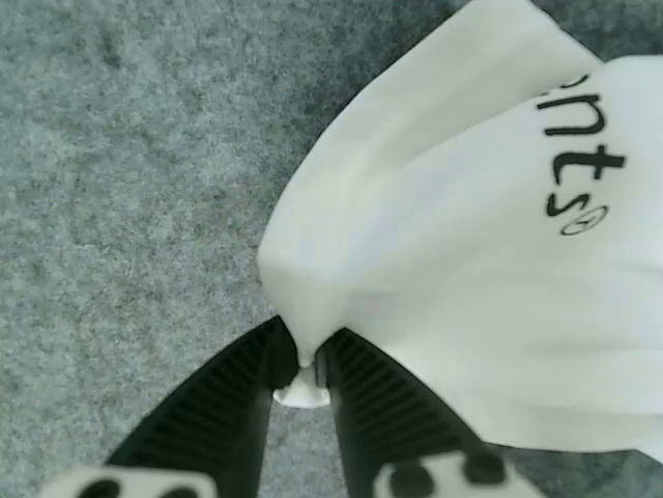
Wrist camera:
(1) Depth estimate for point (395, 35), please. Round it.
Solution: 0.13m.
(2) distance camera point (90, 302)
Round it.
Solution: 0.15m.
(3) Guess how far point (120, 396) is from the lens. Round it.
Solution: 0.16m.
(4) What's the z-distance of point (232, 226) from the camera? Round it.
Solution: 0.15m.
